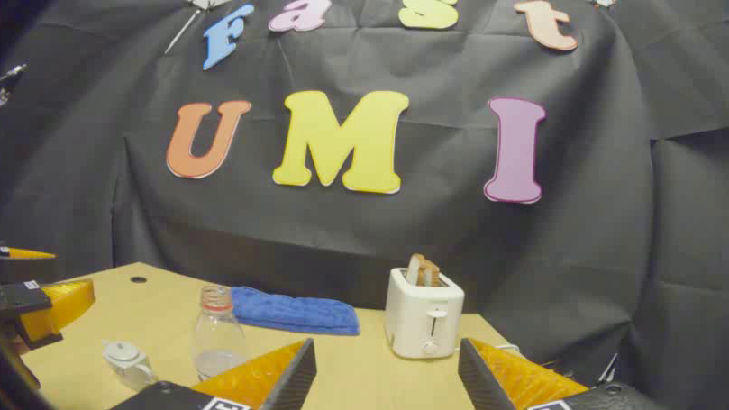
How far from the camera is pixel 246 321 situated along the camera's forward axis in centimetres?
58.0

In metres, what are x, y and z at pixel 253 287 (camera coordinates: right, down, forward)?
(-0.346, 0.283, 0.812)

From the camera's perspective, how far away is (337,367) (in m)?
0.45

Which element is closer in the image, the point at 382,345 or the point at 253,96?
the point at 382,345

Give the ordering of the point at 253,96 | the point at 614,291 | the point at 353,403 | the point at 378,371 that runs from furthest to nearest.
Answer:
the point at 253,96, the point at 614,291, the point at 378,371, the point at 353,403

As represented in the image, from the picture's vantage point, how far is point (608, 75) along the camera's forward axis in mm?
518

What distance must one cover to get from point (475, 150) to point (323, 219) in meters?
0.44

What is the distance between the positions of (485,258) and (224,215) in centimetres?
76.8

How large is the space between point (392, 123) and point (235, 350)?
2.237ft

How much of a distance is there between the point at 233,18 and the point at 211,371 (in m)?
1.49

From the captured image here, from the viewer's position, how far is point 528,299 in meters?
0.62

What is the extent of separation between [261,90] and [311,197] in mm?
471

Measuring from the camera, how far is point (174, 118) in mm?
940

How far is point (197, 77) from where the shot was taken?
3.138 feet

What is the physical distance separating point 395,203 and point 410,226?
7.7 cm

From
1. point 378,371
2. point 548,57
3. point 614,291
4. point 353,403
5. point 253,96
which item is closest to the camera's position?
point 353,403

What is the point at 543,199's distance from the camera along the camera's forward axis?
615 mm

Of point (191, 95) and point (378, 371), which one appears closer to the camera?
point (378, 371)

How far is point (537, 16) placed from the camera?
1.995 ft

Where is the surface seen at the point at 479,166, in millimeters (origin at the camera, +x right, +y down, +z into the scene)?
(278, -109, 660)

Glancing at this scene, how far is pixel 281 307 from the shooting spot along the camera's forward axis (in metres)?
0.65

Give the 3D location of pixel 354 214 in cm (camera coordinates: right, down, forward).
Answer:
(-2.6, 2.6, 75.4)

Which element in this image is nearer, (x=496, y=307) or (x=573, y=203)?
(x=573, y=203)
